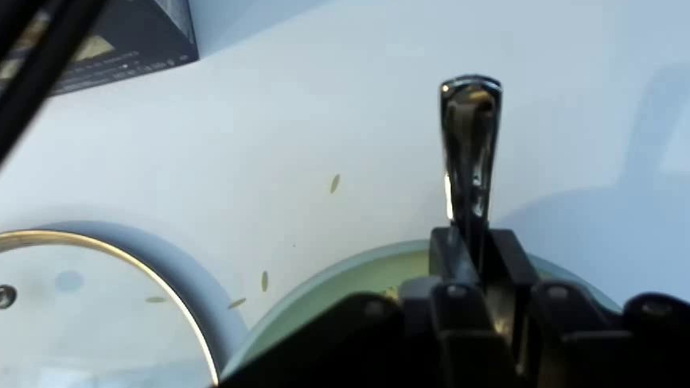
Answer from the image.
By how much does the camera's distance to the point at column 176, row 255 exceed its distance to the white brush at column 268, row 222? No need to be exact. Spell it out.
white brush not visible
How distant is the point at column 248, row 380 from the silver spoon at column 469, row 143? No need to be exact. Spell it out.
nine centimetres
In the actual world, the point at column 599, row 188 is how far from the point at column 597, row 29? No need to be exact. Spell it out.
seven centimetres
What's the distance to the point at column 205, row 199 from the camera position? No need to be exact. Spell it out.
twenty-six centimetres
